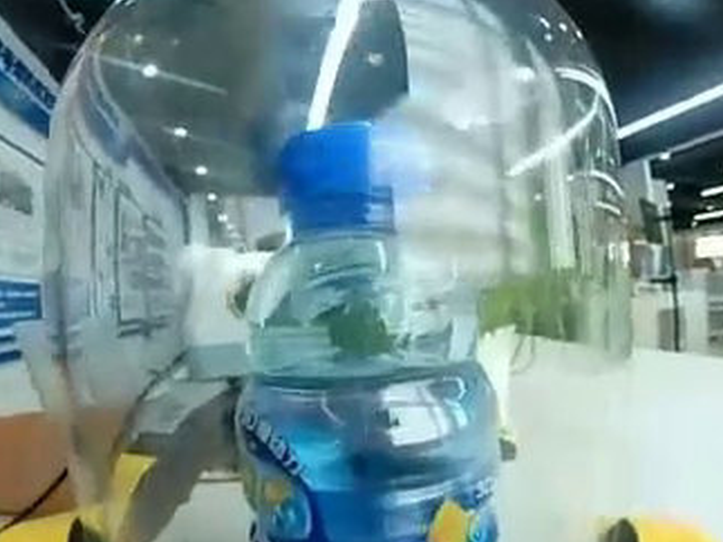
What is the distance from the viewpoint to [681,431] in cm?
44.2

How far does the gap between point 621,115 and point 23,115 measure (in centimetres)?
479.0

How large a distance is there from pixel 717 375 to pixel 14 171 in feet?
10.22

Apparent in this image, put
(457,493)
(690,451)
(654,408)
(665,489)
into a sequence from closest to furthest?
(457,493) → (665,489) → (690,451) → (654,408)

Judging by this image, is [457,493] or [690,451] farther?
[690,451]

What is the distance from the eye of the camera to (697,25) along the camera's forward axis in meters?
2.42

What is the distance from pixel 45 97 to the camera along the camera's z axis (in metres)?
2.50

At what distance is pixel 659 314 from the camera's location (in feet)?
10.94

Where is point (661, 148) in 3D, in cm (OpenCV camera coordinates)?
(326.3, -137.1, 431.4)

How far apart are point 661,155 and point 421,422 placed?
562.1 centimetres

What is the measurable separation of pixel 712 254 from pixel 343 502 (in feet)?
18.48

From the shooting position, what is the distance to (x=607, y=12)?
257.5 centimetres

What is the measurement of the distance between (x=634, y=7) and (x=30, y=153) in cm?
401.1

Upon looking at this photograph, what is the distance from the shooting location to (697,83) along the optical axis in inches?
121.39

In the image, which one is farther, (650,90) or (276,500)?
(650,90)

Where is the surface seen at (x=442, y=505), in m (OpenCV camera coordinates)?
(0.017, 0.049, 0.090)

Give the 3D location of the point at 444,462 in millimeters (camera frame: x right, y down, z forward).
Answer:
(17, 40, 92)

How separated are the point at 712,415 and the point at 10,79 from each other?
3.15m

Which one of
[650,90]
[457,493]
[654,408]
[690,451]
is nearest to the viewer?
[457,493]

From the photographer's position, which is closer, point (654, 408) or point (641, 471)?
point (641, 471)

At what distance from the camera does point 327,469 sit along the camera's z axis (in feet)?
0.29

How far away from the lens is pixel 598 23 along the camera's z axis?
271.9 cm

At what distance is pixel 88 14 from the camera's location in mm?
2415
